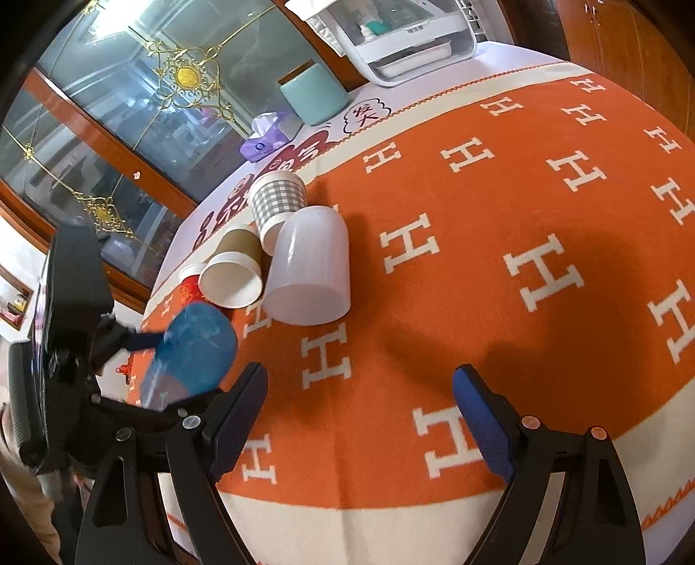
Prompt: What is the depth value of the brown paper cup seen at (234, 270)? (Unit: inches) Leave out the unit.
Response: 10.4

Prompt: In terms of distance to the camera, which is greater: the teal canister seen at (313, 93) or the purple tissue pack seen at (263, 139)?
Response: purple tissue pack

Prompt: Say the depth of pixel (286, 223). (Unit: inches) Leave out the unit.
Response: 8.9

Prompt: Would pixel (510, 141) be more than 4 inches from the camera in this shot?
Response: Yes

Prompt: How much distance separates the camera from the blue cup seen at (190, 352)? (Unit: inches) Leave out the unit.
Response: 6.5

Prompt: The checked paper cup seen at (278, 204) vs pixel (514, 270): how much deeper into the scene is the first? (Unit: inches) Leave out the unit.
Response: 3.7

